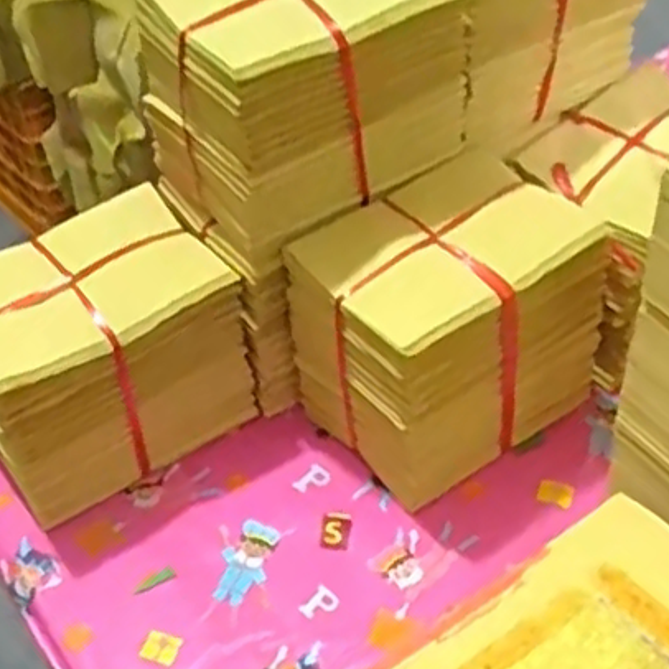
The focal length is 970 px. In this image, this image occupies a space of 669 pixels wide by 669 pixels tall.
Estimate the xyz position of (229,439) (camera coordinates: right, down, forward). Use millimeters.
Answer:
(-71, 71, 655)

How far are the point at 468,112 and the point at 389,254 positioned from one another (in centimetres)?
12.2

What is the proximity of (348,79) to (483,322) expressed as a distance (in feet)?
0.495

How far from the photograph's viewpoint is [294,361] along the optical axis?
25.27 inches

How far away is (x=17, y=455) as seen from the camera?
557 millimetres

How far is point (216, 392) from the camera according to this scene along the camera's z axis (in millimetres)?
625

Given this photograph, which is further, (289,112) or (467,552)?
(467,552)

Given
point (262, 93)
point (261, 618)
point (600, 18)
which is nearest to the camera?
point (262, 93)

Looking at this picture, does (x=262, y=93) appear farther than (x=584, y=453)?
No

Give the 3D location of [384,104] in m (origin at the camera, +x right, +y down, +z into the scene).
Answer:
(0.029, -0.131, 0.560)

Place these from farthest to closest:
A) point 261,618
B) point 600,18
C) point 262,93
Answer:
point 600,18
point 261,618
point 262,93

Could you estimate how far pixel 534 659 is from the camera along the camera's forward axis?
0.459 metres

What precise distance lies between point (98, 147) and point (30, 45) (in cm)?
21.3

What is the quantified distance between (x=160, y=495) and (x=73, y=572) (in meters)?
0.073

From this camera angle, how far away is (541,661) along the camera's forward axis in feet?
1.502

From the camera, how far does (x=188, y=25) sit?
20.60 inches

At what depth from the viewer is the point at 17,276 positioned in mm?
585

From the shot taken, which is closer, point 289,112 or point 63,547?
point 289,112

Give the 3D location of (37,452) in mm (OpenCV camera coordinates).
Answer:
(-174, 69, 562)

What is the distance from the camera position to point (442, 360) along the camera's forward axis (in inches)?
20.78

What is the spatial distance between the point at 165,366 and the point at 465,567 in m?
0.217

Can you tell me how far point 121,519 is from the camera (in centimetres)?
60.8

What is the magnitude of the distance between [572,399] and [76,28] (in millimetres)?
1156
